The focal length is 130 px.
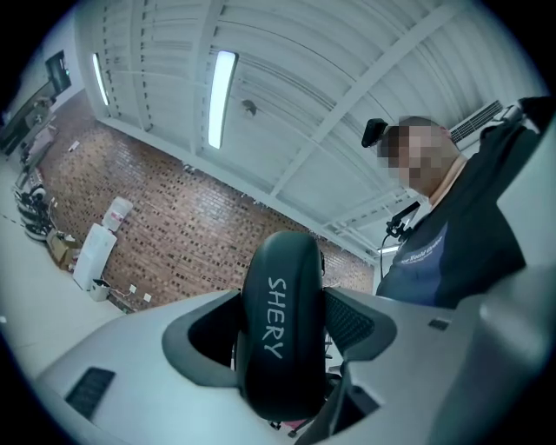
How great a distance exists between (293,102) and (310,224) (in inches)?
82.72

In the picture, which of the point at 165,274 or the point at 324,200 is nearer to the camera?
the point at 165,274

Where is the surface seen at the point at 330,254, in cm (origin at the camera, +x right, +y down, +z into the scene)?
(109.0, 66.9, 267.7)

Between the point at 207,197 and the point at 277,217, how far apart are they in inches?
49.72

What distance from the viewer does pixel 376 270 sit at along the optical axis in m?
3.147

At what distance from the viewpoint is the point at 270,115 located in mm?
1215

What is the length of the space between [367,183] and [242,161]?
2.115 meters

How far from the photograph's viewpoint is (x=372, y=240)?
280.7 cm

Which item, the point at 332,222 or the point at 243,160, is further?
the point at 332,222

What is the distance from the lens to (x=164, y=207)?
5.258ft

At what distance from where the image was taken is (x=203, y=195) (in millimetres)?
1930

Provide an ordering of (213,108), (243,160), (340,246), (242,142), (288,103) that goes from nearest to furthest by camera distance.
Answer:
(213,108) < (288,103) < (242,142) < (243,160) < (340,246)

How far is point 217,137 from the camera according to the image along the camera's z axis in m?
1.416

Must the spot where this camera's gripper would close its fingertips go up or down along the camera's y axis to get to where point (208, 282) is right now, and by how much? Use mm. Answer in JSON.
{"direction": "down", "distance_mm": 771}

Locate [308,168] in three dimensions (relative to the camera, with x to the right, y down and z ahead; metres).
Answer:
(0.447, -0.848, 1.908)

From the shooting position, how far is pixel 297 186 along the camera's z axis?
2.306 m

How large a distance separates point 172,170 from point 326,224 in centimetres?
301.4

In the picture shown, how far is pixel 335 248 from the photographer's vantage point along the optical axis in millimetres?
2801

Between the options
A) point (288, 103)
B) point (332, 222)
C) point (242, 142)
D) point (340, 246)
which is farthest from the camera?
point (340, 246)

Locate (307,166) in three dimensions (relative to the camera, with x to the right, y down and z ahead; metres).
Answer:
(0.431, -0.869, 1.891)

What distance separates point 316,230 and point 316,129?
6.076 ft

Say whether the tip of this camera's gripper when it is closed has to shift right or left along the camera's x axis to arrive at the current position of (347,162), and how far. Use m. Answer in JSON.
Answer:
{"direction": "right", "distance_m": 0.925}

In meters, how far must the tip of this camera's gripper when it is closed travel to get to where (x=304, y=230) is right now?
2.521

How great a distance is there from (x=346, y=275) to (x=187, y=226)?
323.7 cm

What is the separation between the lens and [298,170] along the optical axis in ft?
6.608

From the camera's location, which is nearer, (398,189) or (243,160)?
(398,189)

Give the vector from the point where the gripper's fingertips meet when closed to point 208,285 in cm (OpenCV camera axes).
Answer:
(-99.1, 80.4, 146.2)
